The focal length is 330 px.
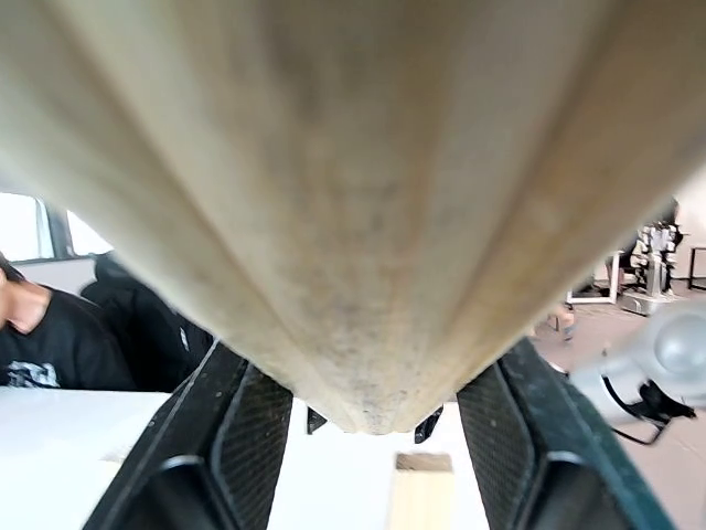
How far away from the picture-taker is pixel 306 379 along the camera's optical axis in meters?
0.069

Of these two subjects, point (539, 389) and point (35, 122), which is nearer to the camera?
point (35, 122)

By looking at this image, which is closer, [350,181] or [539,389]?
[350,181]

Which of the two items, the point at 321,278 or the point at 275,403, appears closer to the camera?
the point at 321,278

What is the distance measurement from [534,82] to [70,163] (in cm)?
4.6

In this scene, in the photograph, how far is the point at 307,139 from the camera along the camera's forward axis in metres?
0.032

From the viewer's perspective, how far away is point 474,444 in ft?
0.241

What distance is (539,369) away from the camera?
0.207 feet

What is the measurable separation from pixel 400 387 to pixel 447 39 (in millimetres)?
59

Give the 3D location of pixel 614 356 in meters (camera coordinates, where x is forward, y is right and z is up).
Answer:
(0.277, 0.209, -0.058)

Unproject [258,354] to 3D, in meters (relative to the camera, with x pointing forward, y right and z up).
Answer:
(0.061, -0.019, -0.013)

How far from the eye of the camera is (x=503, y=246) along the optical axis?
0.137ft

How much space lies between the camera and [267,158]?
3.3cm

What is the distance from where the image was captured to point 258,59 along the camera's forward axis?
2.8cm

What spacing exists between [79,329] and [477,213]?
107.3 cm

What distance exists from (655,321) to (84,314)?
3.601ft

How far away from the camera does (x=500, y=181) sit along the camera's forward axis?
0.035m

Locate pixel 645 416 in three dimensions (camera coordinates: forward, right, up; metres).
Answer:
(0.264, 0.225, -0.103)

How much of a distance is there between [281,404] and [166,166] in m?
0.055

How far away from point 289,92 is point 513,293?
0.039m

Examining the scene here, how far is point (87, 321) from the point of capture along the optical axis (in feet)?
2.772
